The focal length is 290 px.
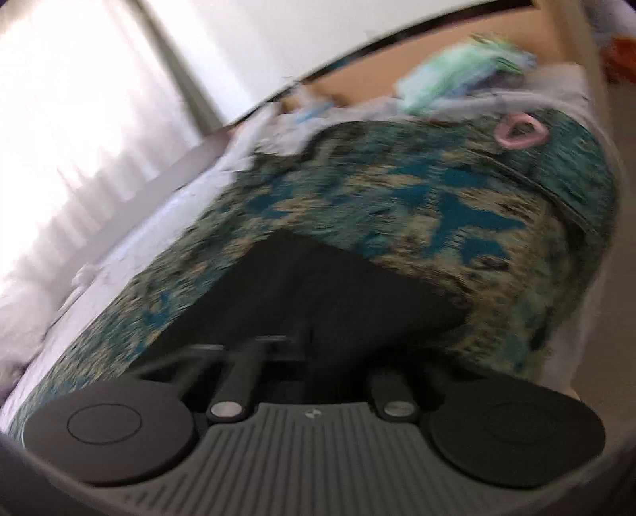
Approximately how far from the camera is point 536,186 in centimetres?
15.2

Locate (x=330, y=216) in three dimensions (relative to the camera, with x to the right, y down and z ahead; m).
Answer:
(0.011, -0.030, 0.245)

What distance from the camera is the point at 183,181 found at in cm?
150.5

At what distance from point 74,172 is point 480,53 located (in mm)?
1756

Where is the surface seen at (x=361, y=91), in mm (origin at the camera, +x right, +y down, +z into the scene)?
(117, -419, 686)

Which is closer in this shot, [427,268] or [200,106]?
[427,268]

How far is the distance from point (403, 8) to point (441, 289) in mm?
602

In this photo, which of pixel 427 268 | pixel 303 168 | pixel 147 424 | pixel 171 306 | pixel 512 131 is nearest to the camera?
pixel 147 424

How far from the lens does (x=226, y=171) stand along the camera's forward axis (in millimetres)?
811

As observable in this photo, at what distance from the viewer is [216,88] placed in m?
1.21

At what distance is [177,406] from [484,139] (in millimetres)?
261

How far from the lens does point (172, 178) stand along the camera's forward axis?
1473 mm

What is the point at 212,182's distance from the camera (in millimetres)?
832

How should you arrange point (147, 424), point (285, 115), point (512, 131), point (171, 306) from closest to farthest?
point (147, 424) < point (512, 131) < point (171, 306) < point (285, 115)

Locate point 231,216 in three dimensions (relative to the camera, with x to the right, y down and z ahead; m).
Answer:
(-0.119, -0.050, 0.404)

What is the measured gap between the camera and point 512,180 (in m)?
0.17

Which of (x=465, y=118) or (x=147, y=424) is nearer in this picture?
(x=147, y=424)

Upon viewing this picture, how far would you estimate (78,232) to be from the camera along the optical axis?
123.1cm

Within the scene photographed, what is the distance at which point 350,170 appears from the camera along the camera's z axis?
29.4 centimetres

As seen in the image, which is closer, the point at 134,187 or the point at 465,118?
the point at 465,118

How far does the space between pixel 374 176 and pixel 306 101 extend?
25.27 inches

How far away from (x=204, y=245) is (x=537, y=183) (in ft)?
1.25

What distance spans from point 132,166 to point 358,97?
1.28 metres
